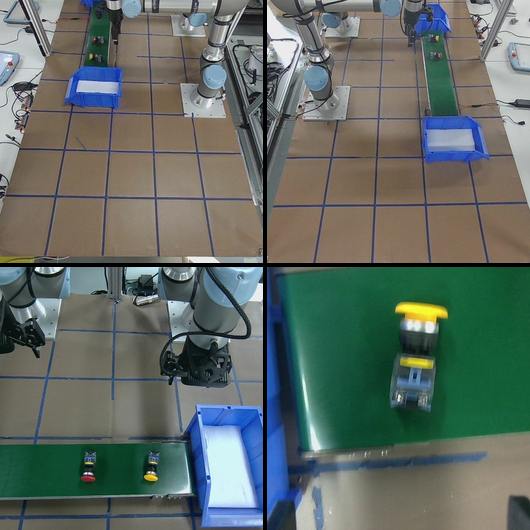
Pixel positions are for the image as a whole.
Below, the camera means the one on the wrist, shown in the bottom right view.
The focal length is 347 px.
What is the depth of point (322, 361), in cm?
30.4
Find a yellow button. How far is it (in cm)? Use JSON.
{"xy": [416, 361], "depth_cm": 28.7}
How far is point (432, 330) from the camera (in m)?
0.288
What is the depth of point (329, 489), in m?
0.394
